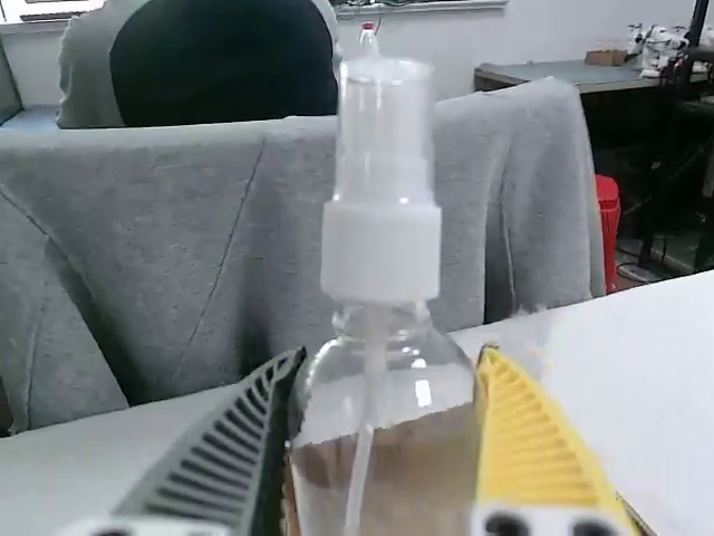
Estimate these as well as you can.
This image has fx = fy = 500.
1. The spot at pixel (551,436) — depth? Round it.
9 centimeters
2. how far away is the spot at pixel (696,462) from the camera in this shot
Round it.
33 centimeters
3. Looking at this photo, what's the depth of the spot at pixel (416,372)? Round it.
10 centimeters
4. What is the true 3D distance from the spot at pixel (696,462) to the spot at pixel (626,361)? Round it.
11 centimeters
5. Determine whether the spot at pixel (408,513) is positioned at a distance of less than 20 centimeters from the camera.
yes
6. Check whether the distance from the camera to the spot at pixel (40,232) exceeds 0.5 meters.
no
